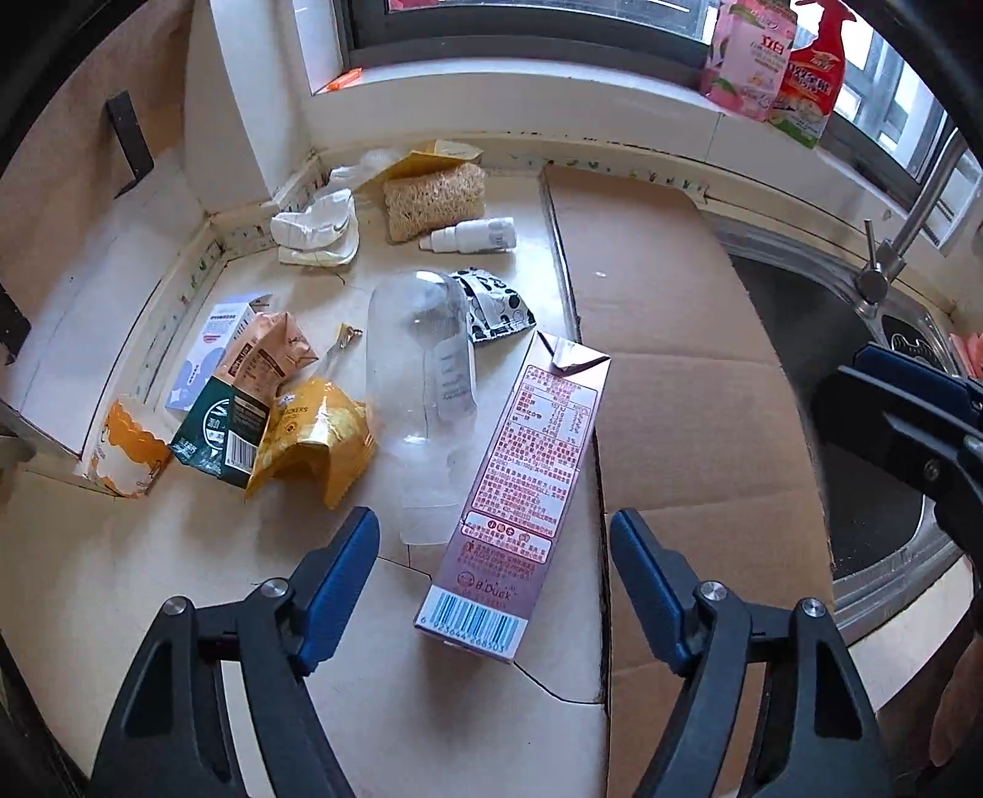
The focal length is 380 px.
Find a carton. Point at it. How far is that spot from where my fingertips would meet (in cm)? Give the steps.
Where the fingertips would meet: pixel (489, 515), depth ~ 13.1 cm
Carton: pixel (479, 602), depth ~ 11.8 cm
Forward = object depth - fingertip depth = 11.8 - 13.1 = -1.3 cm
Right of the fingertips ~ -0.3 cm
Down from the fingertips ~ 2.8 cm
Straight-line distance = sqrt(forward**2 + right**2 + down**2) = sqrt((-1.3)**2 + (-0.3)**2 + 2.8**2) = 3.1 cm
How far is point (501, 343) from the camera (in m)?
0.231
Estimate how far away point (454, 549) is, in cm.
12.5
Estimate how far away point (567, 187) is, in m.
0.303
